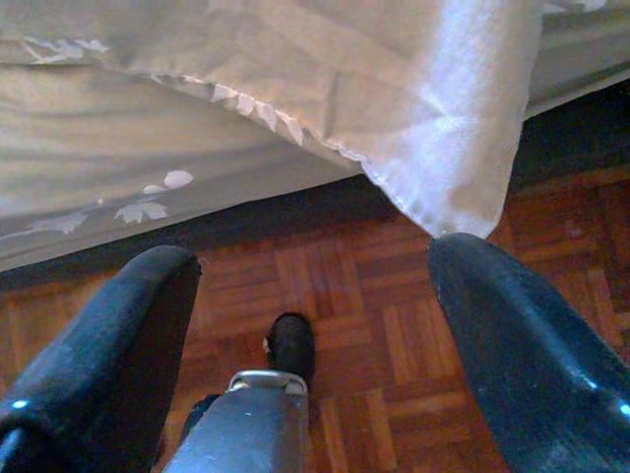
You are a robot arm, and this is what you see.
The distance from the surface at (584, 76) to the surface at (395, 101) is 10.4 in.
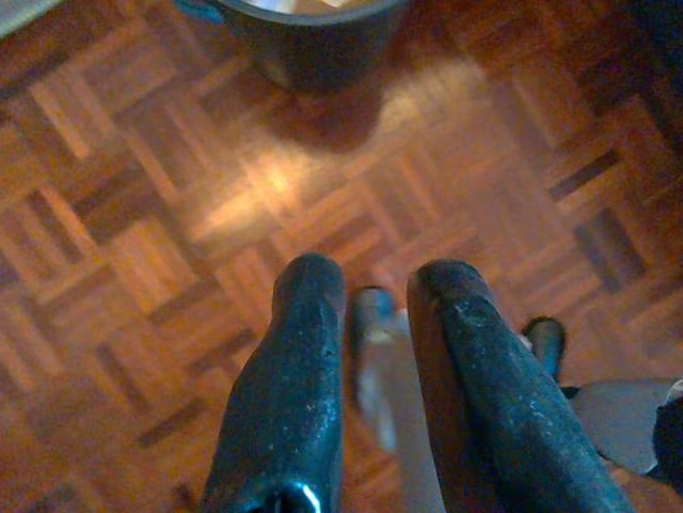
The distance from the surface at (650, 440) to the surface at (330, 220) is 17.6 in.
